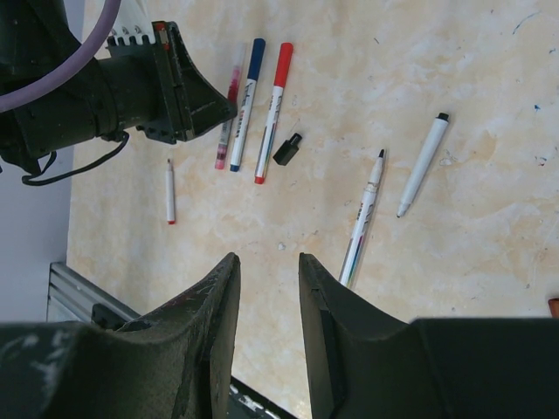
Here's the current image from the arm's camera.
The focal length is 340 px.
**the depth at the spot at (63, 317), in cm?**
67.5 centimetres

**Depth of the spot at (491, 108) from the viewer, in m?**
0.237 metres

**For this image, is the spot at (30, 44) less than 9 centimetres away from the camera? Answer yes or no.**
no

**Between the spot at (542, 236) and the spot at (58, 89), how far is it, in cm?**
33.8 centimetres

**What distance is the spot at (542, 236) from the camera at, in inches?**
8.7 inches

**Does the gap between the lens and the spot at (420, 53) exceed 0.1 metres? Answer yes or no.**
yes

